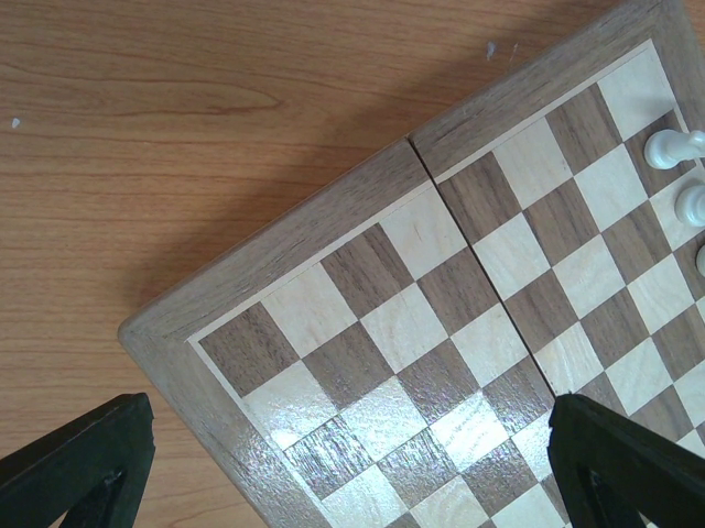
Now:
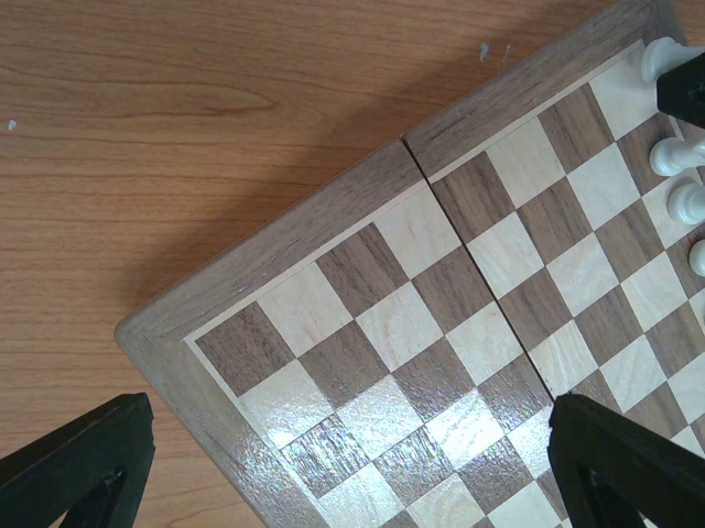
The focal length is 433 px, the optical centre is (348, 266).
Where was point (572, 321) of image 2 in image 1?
[577, 323]
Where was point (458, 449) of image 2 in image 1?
[462, 451]
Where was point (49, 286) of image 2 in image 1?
[52, 285]
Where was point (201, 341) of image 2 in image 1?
[204, 341]
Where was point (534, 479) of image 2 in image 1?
[539, 481]
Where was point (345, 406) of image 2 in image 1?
[349, 407]
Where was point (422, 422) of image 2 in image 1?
[426, 424]
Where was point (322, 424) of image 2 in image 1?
[325, 425]
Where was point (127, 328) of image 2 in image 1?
[130, 328]
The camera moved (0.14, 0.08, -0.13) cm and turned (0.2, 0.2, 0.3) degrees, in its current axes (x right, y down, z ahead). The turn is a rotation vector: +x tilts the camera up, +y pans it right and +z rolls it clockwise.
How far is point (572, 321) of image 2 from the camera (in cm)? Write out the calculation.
Match in image 1: (577, 323)
Lens distortion: small
Without the rotation = (577, 323) rotated by (-0.2, -0.2, -0.3) degrees = (575, 323)
Shift in x = 575 - 572 = 3 px, too small to triangulate
Estimated depth ≈ 20.5 cm
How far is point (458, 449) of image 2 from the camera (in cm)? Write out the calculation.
Match in image 1: (462, 451)
Lens distortion: small
Without the rotation = (462, 451) rotated by (-0.2, -0.2, -0.3) degrees = (462, 452)
Shift in x = 462 - 458 = 4 px, too small to triangulate
Estimated depth ≈ 20.3 cm
